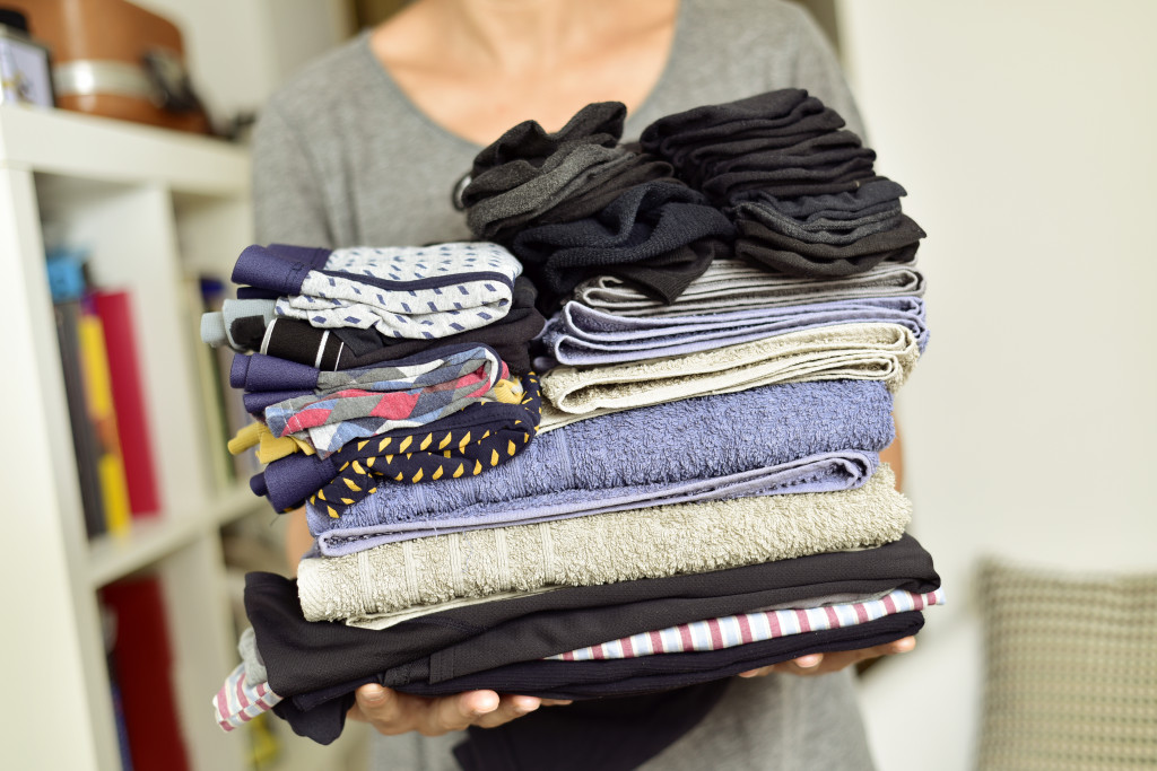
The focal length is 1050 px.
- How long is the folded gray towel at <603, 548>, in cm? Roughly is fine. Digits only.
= 34
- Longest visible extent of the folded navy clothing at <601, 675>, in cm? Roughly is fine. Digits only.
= 37
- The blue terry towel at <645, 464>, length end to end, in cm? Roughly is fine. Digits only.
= 33
